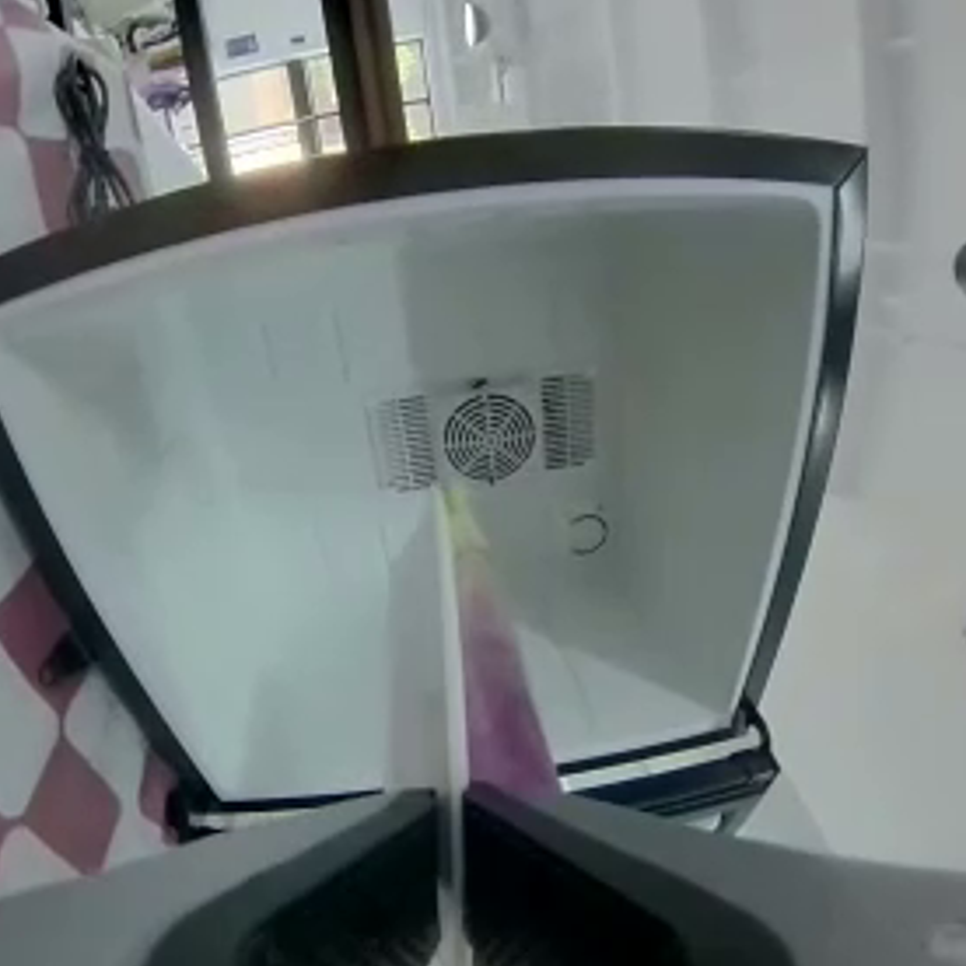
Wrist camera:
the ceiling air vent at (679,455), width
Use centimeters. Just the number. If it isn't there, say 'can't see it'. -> can't see it
